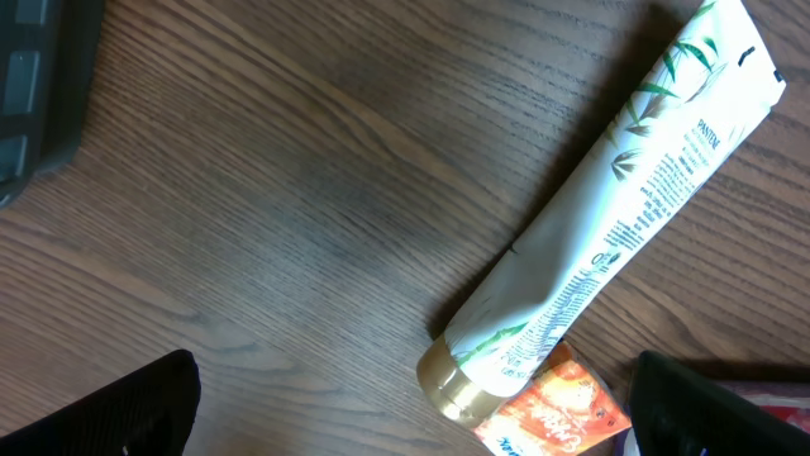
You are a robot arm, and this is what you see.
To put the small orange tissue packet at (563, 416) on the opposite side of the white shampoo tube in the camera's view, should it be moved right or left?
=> right
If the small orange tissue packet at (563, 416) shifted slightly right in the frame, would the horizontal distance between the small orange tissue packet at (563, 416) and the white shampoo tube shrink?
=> yes
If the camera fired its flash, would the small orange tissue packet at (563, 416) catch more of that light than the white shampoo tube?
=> no
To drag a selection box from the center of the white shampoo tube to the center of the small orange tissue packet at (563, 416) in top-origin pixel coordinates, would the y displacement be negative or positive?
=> positive
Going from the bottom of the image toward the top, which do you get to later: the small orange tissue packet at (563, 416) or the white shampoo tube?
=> the white shampoo tube
